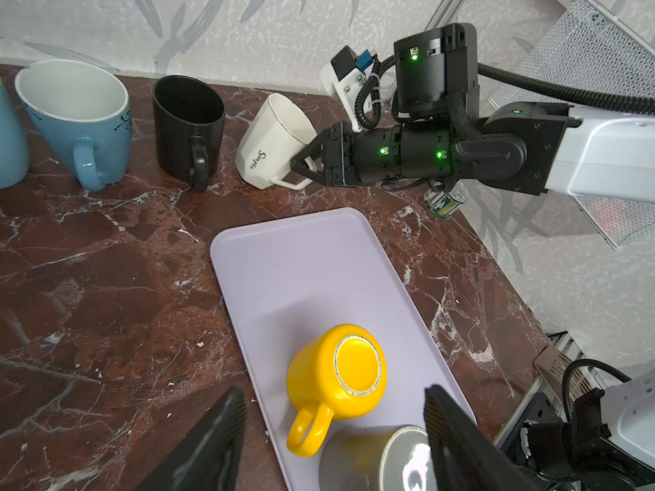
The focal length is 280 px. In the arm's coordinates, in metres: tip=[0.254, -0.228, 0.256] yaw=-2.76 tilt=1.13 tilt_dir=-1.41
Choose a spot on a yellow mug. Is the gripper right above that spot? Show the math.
Yellow mug: at (338, 367)
Where the gripper would land: (227, 439)
Offset right in the picture ≈ 0.075 m
Offset up in the picture ≈ 0.049 m
Picture right, in the arm's axes = (cos(yaw), sin(yaw)) = (cos(-2.76), sin(-2.76)) = (-0.928, -0.372)
Picture up, in the arm's axes = (-sin(yaw), cos(yaw)) = (0.372, -0.928)
Move = offset right · picture right + offset up · picture up = 0.075 · (-0.928, -0.372) + 0.049 · (0.372, -0.928) = (-0.051, -0.073) m
Goal = tip + move = (0.254, -0.228) + (-0.051, -0.073) = (0.203, -0.301) m
Distance to move = √((-0.051)² + (-0.073)²) = 0.089 m
Lined up (within 0.02 m)? 0.089 ≥ 0.02, so no
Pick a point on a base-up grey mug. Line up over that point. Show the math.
Base-up grey mug: at (379, 457)
Where the gripper would land: (227, 439)
Offset right in the picture ≈ 0.105 m
Offset up in the picture ≈ -0.015 m
Picture right, in the arm's axes = (cos(yaw), sin(yaw)) = (cos(-2.76), sin(-2.76)) = (-0.928, -0.372)
Picture up, in the arm's axes = (-sin(yaw), cos(yaw)) = (0.372, -0.928)
Move = offset right · picture right + offset up · picture up = 0.105 · (-0.928, -0.372) + (-0.015) · (0.372, -0.928) = (-0.103, -0.025) m
Goal = tip + move = (0.254, -0.228) + (-0.103, -0.025) = (0.151, -0.253) m
Distance to move = √((-0.103)² + (-0.025)²) = 0.106 m
Lined up before moving (within 0.02 m)? 0.106 ≥ 0.02, so no
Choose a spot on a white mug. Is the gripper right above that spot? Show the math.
White mug: at (281, 131)
Where the gripper would land: (227, 439)
Offset right in the picture ≈ -0.015 m, ignoring height (the point only appears right of the landing spot because of the viewpoint)
Offset up in the picture ≈ 0.301 m
Picture right, in the arm's axes = (cos(yaw), sin(yaw)) = (cos(-2.76), sin(-2.76)) = (-0.928, -0.372)
Picture up, in the arm's axes = (-sin(yaw), cos(yaw)) = (0.372, -0.928)
Move = offset right · picture right + offset up · picture up = -0.015 · (-0.928, -0.372) + 0.301 · (0.372, -0.928) = (0.126, -0.274) m
Goal = tip + move = (0.254, -0.228) + (0.126, -0.274) = (0.380, -0.502) m
Distance to move = √(0.126² + (-0.274)²) = 0.302 m
Lined up (within 0.02 m)? 0.302 ≥ 0.02, so no
